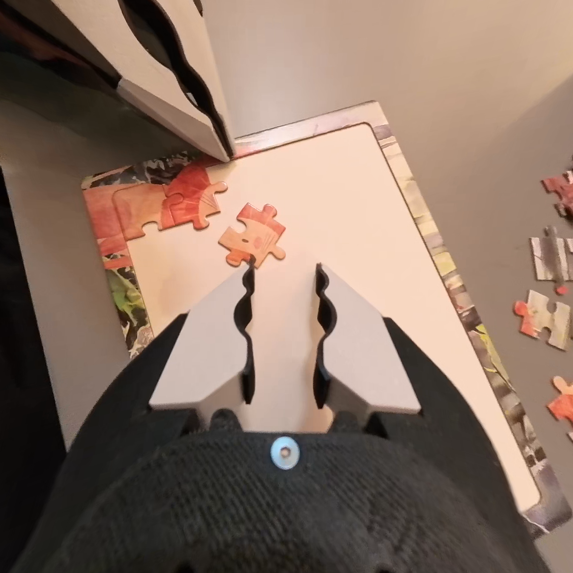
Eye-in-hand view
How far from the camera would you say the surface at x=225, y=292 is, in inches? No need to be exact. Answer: It's 4 in away.
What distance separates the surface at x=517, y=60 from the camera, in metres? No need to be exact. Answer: Approximately 0.20 m.
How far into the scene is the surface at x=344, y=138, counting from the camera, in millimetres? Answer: Depth: 178 mm.
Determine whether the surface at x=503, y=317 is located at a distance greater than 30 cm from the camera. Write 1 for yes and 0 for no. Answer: 0
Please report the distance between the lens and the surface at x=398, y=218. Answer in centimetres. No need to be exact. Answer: 17 cm.
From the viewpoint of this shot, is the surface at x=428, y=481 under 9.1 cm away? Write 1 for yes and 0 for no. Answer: 1
